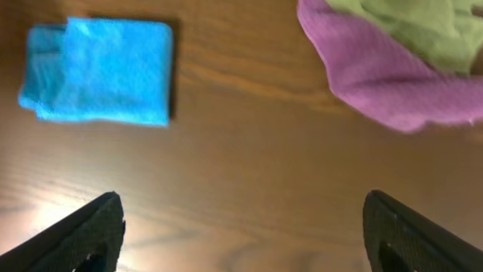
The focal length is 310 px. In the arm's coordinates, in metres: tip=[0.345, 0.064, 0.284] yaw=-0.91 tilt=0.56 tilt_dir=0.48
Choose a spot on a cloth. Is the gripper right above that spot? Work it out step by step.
Cloth: pixel (381, 80)
Going straight down, the gripper lands at: (212, 157)
Error right in the picture ~ 0.200 m
Error up in the picture ~ 0.096 m
Picture right, in the arm's axes = (cos(yaw), sin(yaw)) = (cos(-0.91), sin(-0.91)) = (0.614, -0.790)
Picture up, in the arm's axes = (-sin(yaw), cos(yaw)) = (0.790, 0.614)
Move = error right * picture right + error up * picture up = 0.200 * (0.614, -0.790) + 0.096 * (0.790, 0.614) = (0.199, -0.099) m
New position = tip + move = (0.345, 0.064) + (0.199, -0.099) = (0.544, -0.035) m
Length of the move = sqrt(0.199**2 + (-0.099)**2) = 0.222 m
Lined up (within 0.02 m)? 0.222 >= 0.02, so no
